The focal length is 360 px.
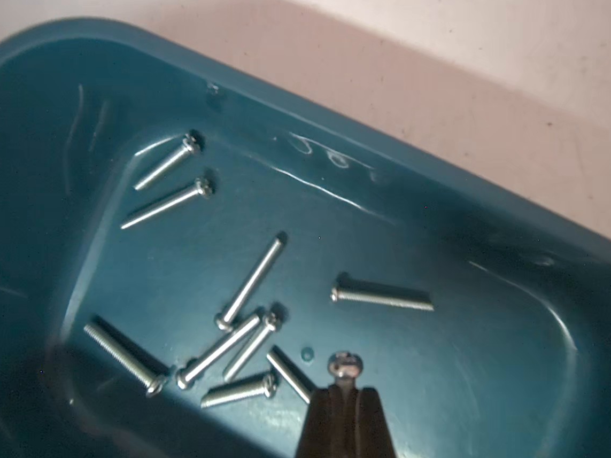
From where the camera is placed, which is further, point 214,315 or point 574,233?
point 214,315

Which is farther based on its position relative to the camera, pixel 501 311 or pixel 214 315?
pixel 214 315

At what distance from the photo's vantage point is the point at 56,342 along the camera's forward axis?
18.5 cm

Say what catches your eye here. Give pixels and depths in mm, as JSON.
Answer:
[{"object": "pinched screw", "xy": [343, 364], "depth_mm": 98}]

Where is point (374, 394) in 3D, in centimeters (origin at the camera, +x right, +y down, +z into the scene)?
(1.8, 3.8, 9.1)

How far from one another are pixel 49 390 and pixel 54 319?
30mm

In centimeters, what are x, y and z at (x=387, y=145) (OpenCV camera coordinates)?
(2.2, -2.1, 9.1)

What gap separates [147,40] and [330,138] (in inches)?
2.20

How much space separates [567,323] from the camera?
0.455 ft

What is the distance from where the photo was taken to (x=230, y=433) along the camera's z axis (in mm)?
171

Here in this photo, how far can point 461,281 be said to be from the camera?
0.487ft

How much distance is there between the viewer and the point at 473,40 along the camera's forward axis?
147mm

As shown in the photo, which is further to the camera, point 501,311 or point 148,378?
point 148,378

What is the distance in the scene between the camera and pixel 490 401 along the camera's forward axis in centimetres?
14.8

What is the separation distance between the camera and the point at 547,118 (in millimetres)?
142

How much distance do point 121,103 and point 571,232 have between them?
16.5 centimetres

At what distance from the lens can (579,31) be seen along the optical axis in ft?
0.453

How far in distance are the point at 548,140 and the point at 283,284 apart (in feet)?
0.429
